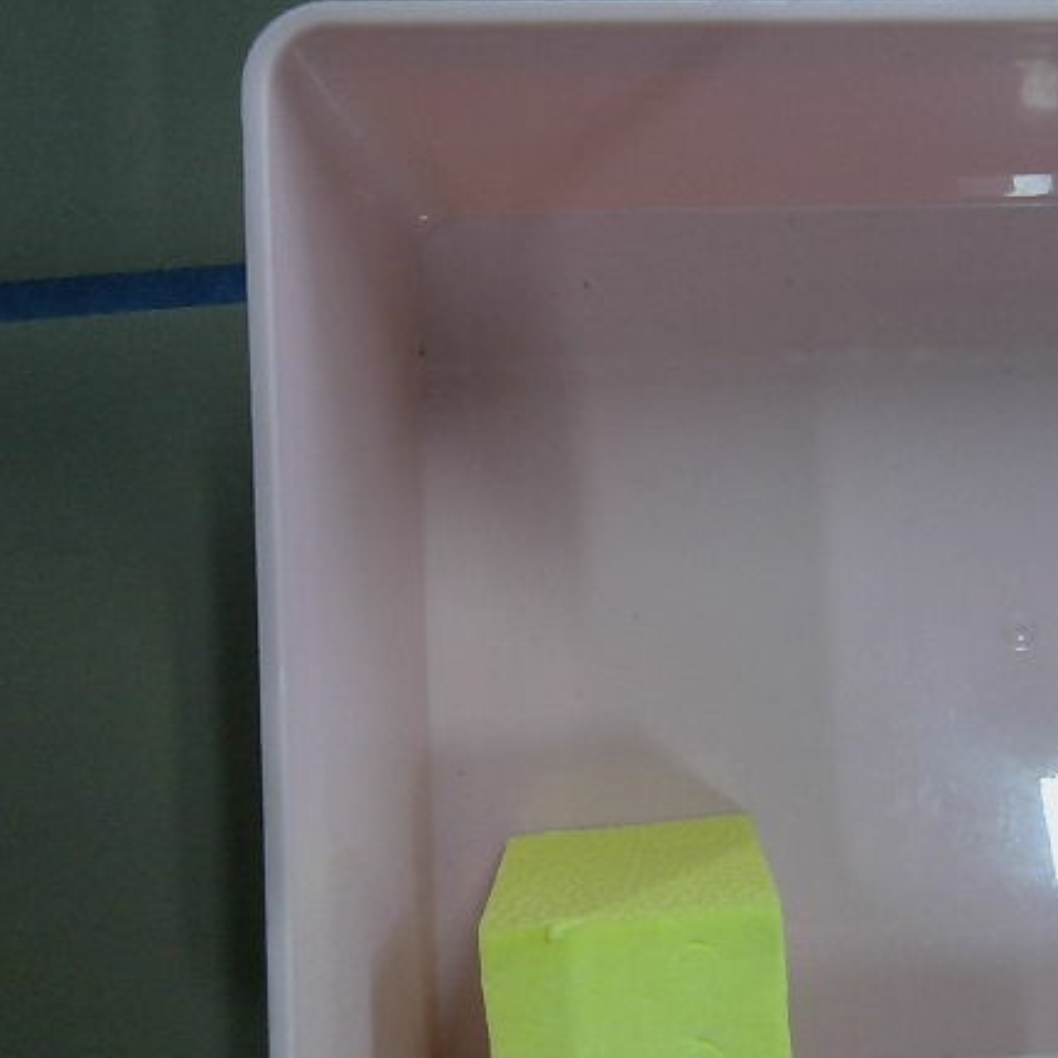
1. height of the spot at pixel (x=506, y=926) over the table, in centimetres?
6 cm
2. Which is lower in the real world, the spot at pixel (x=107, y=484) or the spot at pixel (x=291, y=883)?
the spot at pixel (x=107, y=484)
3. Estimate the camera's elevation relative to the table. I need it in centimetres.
29 cm
